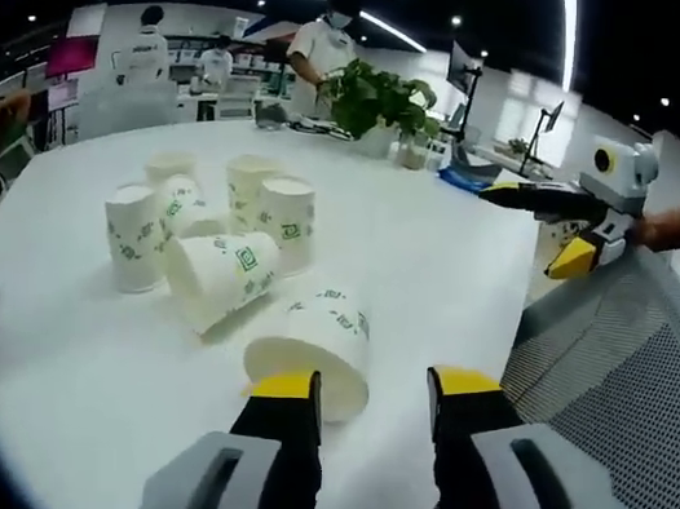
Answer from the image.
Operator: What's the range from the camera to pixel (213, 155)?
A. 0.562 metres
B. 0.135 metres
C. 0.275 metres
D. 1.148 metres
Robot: A
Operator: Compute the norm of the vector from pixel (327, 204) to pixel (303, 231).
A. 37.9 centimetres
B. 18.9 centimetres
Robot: B
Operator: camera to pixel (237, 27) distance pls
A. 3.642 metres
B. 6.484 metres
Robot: A
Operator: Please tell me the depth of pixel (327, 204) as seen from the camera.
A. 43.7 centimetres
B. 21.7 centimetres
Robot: A
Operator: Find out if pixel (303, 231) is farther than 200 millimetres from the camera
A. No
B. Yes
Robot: B
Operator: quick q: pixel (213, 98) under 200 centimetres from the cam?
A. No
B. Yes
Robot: A
